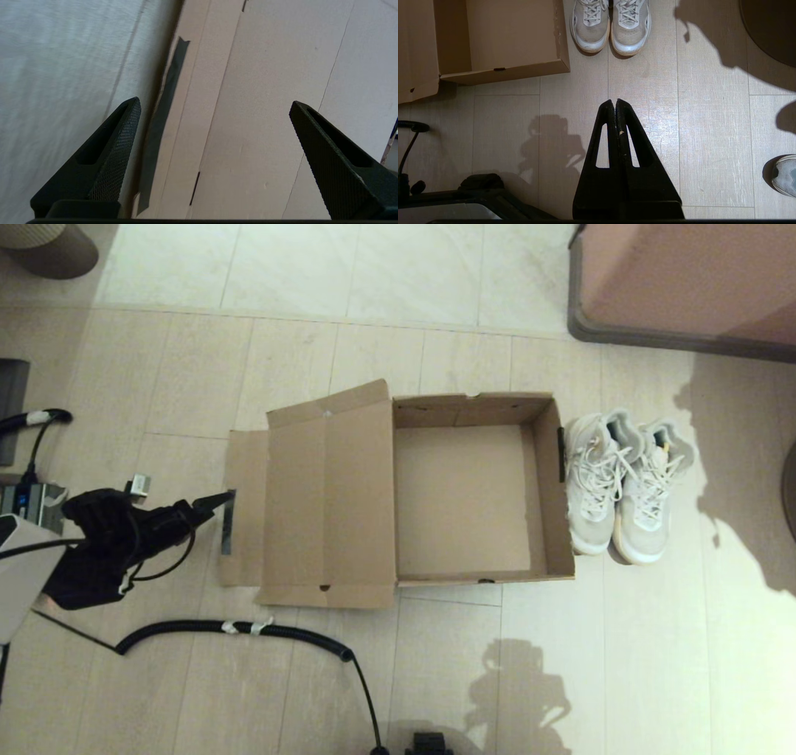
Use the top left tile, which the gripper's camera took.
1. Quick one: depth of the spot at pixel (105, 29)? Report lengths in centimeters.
The spot at pixel (105, 29) sits about 16 cm away.
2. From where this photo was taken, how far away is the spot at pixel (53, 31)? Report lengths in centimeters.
It's about 14 cm away.
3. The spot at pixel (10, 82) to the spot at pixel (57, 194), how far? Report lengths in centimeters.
Around 11 cm.
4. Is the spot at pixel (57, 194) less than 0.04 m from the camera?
No
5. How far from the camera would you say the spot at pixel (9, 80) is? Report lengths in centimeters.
Close to 13 cm.
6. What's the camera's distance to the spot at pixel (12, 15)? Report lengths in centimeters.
It's about 12 cm away.
